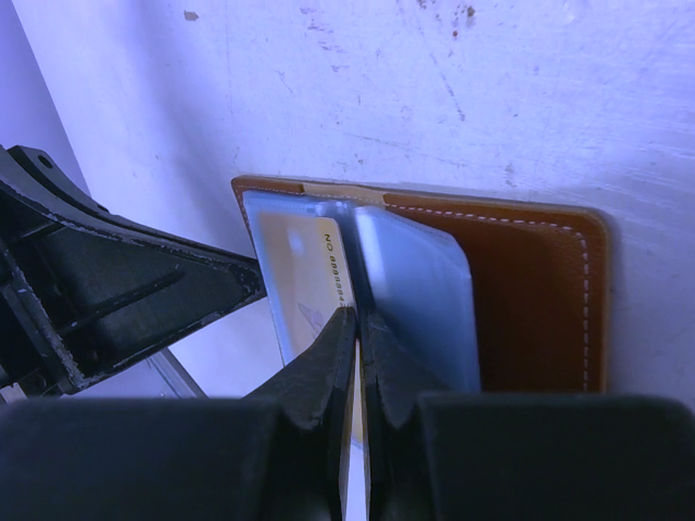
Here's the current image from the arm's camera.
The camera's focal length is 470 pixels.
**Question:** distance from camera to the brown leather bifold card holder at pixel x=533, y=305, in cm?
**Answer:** 10.2

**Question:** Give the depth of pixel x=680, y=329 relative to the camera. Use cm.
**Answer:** 8.2

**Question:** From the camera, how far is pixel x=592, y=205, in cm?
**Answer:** 8.6

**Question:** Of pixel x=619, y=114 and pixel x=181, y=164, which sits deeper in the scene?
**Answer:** pixel x=181, y=164

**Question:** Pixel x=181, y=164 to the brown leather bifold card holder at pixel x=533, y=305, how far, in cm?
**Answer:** 21.2

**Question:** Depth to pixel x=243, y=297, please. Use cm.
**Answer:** 20.4

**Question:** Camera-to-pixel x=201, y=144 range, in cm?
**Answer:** 22.5

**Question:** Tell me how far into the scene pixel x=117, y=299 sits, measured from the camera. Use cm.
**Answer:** 19.3

